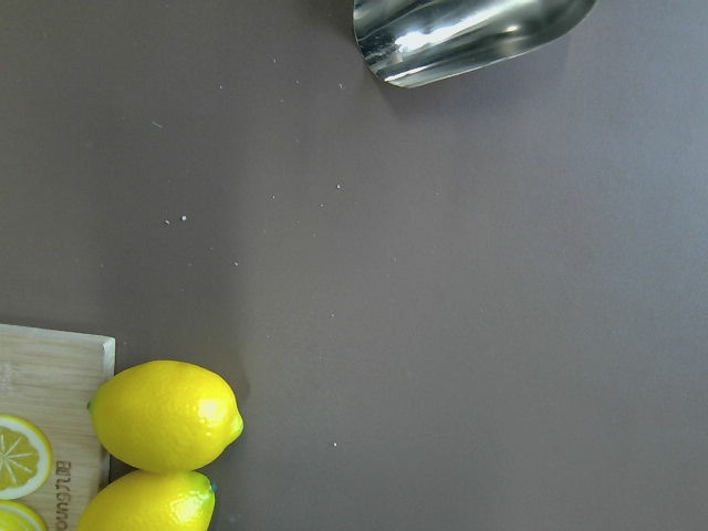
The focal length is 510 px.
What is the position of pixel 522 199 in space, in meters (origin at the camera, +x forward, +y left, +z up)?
(0.344, -0.113, 0.043)

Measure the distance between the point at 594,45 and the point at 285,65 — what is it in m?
0.200

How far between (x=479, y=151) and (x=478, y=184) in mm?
22

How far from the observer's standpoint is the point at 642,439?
0.377 meters

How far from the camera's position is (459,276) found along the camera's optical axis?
35.0cm

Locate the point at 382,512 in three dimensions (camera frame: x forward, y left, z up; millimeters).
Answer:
(376, -20, -183)

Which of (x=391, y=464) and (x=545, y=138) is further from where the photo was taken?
(x=391, y=464)

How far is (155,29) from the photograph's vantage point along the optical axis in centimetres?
31.6

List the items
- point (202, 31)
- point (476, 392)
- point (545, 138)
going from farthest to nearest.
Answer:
point (476, 392) → point (545, 138) → point (202, 31)

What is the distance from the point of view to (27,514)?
1.134 feet

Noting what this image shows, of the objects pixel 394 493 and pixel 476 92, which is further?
pixel 394 493

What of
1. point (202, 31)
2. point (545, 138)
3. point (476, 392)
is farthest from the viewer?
point (476, 392)

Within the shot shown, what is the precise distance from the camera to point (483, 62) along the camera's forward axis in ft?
1.000

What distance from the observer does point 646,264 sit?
14.01 inches

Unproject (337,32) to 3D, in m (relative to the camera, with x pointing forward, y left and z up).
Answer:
(0.322, 0.011, 0.146)

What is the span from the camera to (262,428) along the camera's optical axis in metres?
0.361

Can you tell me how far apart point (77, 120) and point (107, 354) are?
0.500ft

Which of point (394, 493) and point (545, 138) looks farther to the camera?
point (394, 493)

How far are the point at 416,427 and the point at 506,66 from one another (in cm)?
25.3

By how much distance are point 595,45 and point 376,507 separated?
352mm

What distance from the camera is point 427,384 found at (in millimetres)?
362

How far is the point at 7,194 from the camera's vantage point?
0.327m

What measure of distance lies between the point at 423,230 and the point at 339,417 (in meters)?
0.144
